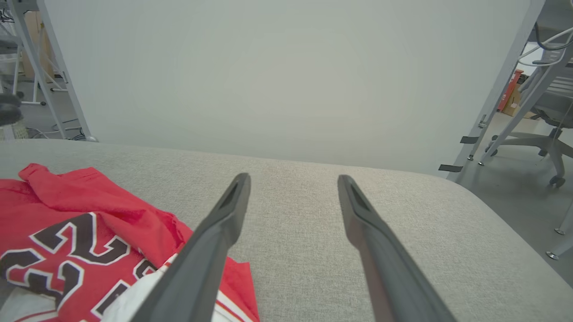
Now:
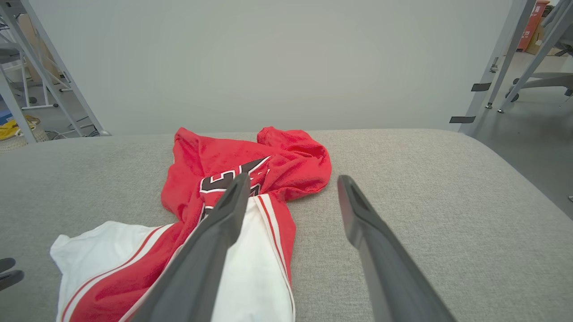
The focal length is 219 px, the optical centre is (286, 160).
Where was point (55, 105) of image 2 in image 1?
[43, 103]
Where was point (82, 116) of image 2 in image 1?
[70, 118]
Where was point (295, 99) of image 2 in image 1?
[294, 130]
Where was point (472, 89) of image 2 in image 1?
[461, 141]
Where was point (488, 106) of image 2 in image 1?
[469, 158]
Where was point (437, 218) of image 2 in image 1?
[437, 266]
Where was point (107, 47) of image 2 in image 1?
[114, 54]
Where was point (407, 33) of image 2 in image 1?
[405, 83]
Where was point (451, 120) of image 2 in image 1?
[440, 168]
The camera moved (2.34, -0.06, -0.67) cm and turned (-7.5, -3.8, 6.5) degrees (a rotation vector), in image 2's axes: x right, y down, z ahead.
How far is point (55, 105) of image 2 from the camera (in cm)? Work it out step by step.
Same point in image 1: (43, 103)
Lens distortion: too large to triangulate
Estimated depth ≈ 173.5 cm
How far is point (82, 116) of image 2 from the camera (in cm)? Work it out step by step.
Same point in image 1: (70, 118)
Lens distortion: too large to triangulate
Estimated depth ≈ 150.3 cm
